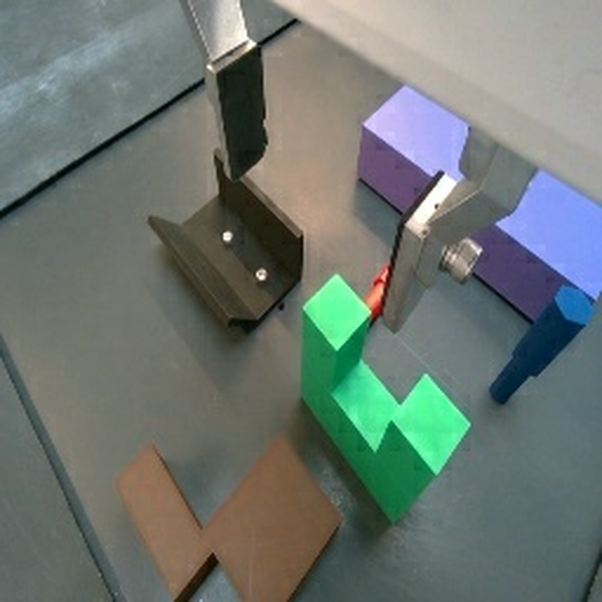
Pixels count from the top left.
[request] Could you check which is nearer to the camera, point (285, 179) or point (534, 328)?
[reply] Point (534, 328), it seems.
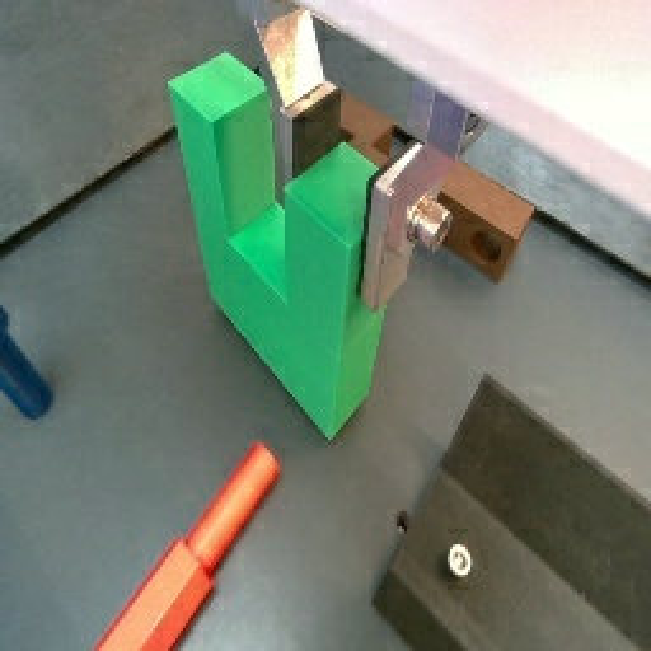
[request] Could you check which is nearer to the camera, point (204, 565) or point (100, 250)?
[reply] Point (204, 565), it seems.
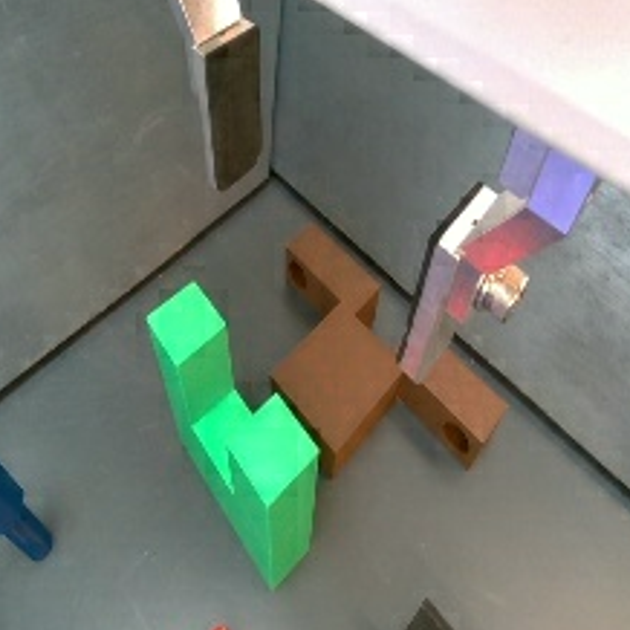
[request] Could you check which is nearer to the camera, point (460, 562) or point (374, 197)?
[reply] Point (460, 562), it seems.
